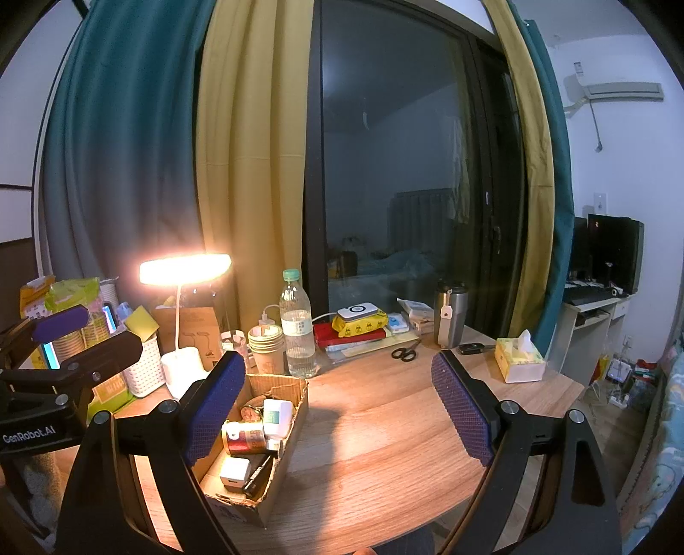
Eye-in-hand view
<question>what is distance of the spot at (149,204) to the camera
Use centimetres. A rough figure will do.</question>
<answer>52 centimetres</answer>
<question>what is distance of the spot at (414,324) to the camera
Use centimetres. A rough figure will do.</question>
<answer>71 centimetres</answer>
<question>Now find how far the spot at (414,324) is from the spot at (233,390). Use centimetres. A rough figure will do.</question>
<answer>67 centimetres</answer>
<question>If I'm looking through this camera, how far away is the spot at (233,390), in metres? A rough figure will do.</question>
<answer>0.10 metres</answer>
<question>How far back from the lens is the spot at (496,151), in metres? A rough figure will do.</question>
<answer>0.97 metres</answer>
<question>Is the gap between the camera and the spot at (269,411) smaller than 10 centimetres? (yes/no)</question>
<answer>No</answer>
